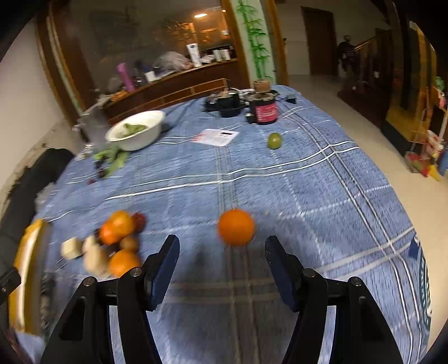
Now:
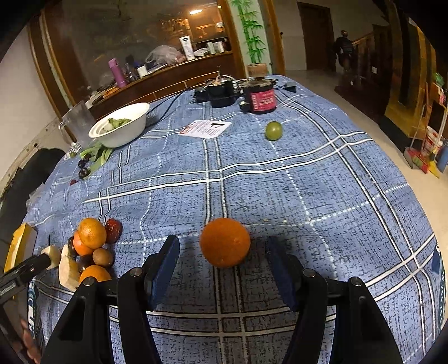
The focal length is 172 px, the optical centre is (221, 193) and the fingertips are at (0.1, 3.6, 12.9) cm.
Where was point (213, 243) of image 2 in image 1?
[228, 227]
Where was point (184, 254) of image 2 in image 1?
[201, 240]
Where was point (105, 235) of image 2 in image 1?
[132, 225]
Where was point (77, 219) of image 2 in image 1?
[101, 214]
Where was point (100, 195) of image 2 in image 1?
[123, 193]
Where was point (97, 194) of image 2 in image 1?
[120, 192]
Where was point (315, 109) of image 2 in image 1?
[311, 121]
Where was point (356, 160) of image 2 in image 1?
[342, 165]
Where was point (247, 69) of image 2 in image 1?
[253, 82]
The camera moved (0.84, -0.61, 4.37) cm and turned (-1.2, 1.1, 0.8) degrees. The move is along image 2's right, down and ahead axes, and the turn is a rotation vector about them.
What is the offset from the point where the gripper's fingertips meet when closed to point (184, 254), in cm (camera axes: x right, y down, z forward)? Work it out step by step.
Match in image 1: (201, 240)
Lens distortion: too large to triangulate
Depth ≈ 13.7 cm
Right of the camera ≈ -3.1 cm
Down from the camera ≈ 5.2 cm
From the fingertips = (right, down, depth) - fingertips = (-3.1, 5.2, 13.7) - (0.1, 3.6, 12.9) = (-3.2, 1.6, 0.8) cm
Between the fingers? maybe
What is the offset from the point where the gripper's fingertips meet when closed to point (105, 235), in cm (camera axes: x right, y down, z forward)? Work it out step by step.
Match in image 1: (132, 225)
Lens distortion: too large to triangulate
Depth ≈ 14.1 cm
Right of the camera ≈ -11.7 cm
Down from the camera ≈ 4.2 cm
From the fingertips = (right, down, depth) - fingertips = (-11.7, 4.2, 14.1) - (0.1, 3.6, 12.9) = (-11.8, 0.6, 1.2) cm
Between the fingers? no
